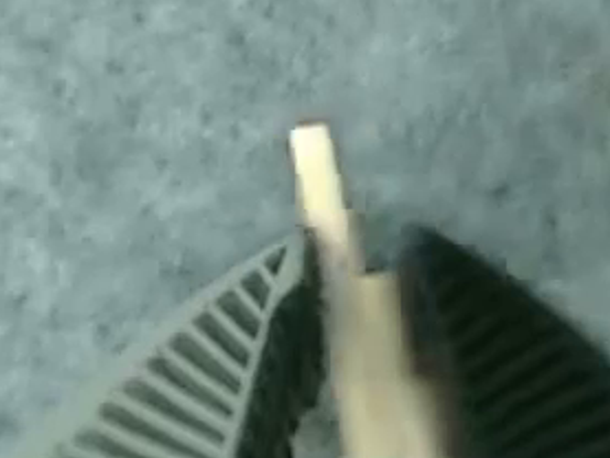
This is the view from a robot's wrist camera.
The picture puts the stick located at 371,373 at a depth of 5.0 inches.
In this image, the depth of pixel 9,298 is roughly 5.2 inches.
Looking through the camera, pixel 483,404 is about 3.9 inches away.
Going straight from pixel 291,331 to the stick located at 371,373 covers 0.7 inches.
